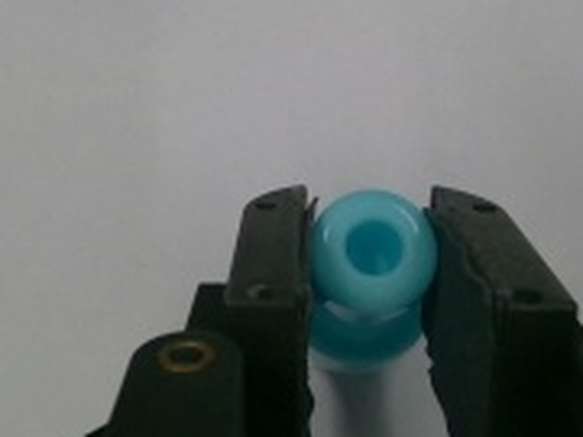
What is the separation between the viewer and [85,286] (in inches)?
5.53

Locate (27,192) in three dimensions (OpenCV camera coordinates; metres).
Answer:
(-0.055, -0.006, 0.148)

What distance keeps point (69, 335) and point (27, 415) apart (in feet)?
0.054

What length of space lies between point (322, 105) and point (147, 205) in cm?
4.2

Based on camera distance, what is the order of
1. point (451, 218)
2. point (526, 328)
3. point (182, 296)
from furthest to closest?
point (182, 296) → point (451, 218) → point (526, 328)

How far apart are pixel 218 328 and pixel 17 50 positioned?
113 mm

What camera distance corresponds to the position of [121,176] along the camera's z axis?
0.148 meters

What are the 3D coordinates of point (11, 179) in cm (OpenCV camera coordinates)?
(-5.9, -0.8, 14.9)

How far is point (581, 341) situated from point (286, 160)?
8.6 cm

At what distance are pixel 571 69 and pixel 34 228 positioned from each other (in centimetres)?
11.8

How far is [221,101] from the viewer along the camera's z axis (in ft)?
0.498

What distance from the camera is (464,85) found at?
15.0 cm

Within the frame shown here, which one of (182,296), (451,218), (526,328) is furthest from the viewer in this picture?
(182,296)

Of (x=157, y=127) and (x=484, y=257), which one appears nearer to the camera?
(x=484, y=257)

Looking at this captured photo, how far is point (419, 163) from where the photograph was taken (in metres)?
0.145

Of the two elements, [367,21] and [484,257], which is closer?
[484,257]

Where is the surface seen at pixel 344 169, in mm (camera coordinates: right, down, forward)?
(11, -10, 145)

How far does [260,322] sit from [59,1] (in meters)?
0.119

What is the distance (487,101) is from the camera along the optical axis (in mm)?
148

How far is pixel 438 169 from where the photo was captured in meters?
0.144

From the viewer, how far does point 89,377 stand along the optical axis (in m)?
0.135

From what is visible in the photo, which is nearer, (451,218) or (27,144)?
(451,218)

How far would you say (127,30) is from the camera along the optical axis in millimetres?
159
